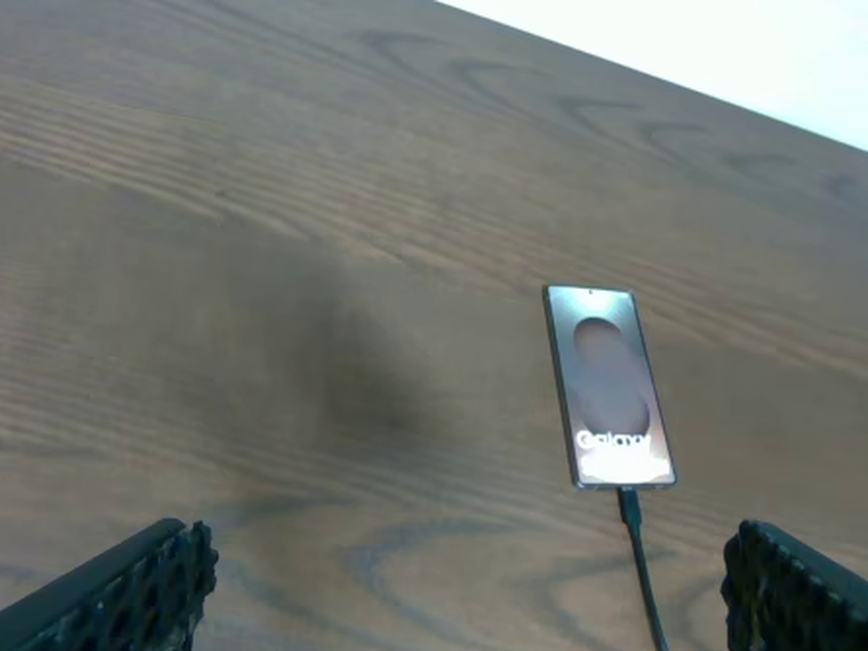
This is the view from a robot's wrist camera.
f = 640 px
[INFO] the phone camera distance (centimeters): 47.4
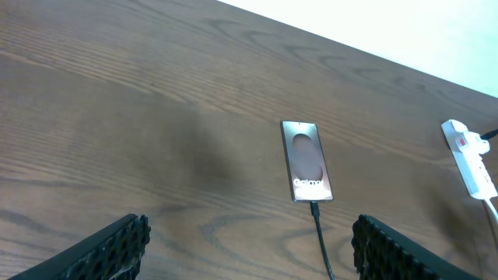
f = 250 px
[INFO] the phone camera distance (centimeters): 46.5
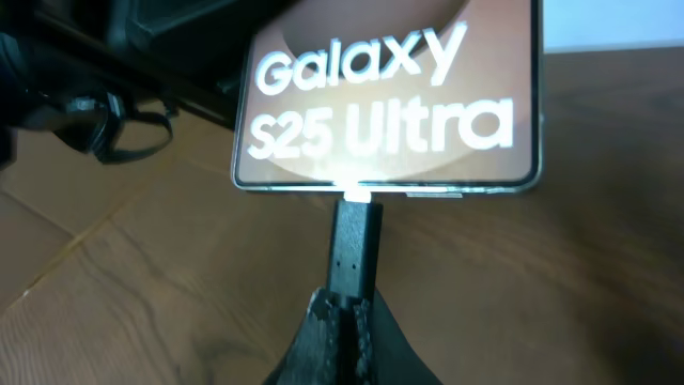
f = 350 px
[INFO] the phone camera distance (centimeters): 8.3
